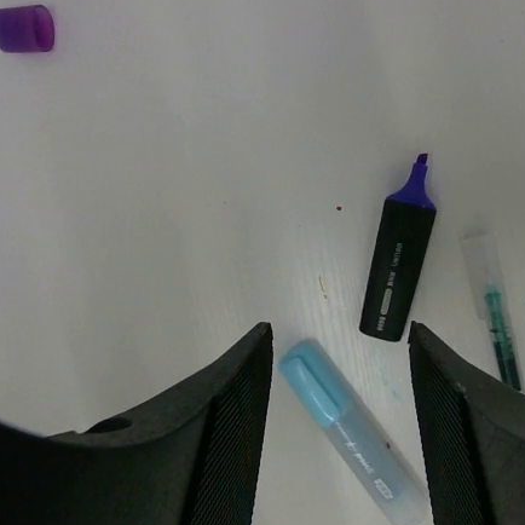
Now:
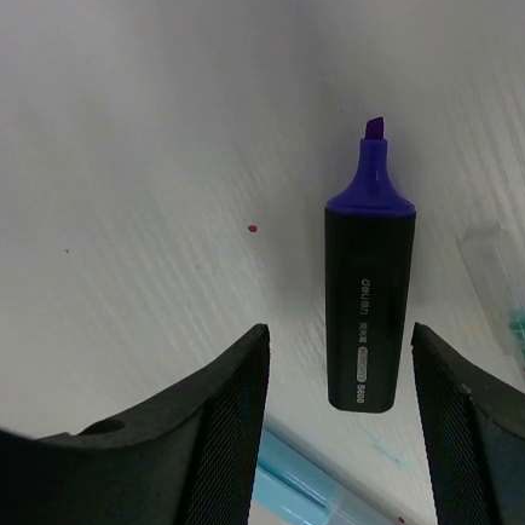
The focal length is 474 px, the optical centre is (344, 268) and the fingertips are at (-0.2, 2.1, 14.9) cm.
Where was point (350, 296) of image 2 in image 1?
[388, 256]
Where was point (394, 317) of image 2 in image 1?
[412, 273]
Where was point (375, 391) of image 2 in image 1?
[390, 323]
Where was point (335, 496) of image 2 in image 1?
[346, 404]
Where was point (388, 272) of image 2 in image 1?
[414, 243]
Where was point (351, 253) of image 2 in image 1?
[395, 226]
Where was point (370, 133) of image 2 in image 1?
[420, 160]
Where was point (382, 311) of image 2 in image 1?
[407, 266]
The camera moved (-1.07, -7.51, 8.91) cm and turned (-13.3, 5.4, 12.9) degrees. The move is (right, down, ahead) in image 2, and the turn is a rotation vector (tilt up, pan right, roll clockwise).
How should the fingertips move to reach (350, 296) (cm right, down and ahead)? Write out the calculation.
Same point in image 1: (388, 256)
Lens distortion: small
With the camera's turn undone = (388, 256) rotated by (13.3, -5.4, -12.9) degrees = (328, 139)
Shift in y = 139 - 296 = -157 px
Pixels from centre = 139 - 268 = -129 px
Depth = (focal length * move down - pixels from centre * move ahead) / shift = (474 * (-7.51) - (-129) * 8.91) / (-157) = (-3559.74 - (-1149.39)) / (-157) = -2410.35 / (-157) = 15.4 cm
Right of the camera = (x - centre x) * depth / focal length = (350 - 344) * 15.4 / 474 = 0.2 cm
Down from the camera = (y - centre y) * depth / focal length = (296 - 268) * 15.4 / 474 = 0.9 cm
Offset = (right, down, depth) - fingertips = (0.2, 0.9, 15.4) - (-0.2, 2.1, 14.9) = (0.4, -1.2, 0.5) cm
Between the fingers? maybe
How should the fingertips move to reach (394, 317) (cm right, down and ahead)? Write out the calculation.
Same point in image 1: (412, 273)
Lens distortion: small
With the camera's turn undone = (412, 273) rotated by (13.3, -5.4, -12.9) degrees = (355, 152)
Shift in y = 152 - 317 = -165 px
Pixels from centre = 152 - 268 = -116 px
Depth = (focal length * move down - pixels from centre * move ahead) / shift = (474 * (-7.51) - (-116) * 8.91) / (-165) = (-3559.74 - (-1033.56)) / (-165) = -2526.18 / (-165) = 15.3 cm
Right of the camera = (x - centre x) * depth / focal length = (394 - 344) * 15.3 / 474 = 1.6 cm
Down from the camera = (y - centre y) * depth / focal length = (317 - 268) * 15.3 / 474 = 1.6 cm
Offset = (right, down, depth) - fingertips = (1.6, 1.6, 15.3) - (-0.2, 2.1, 14.9) = (1.8, -0.5, 0.4) cm
Between the fingers? maybe
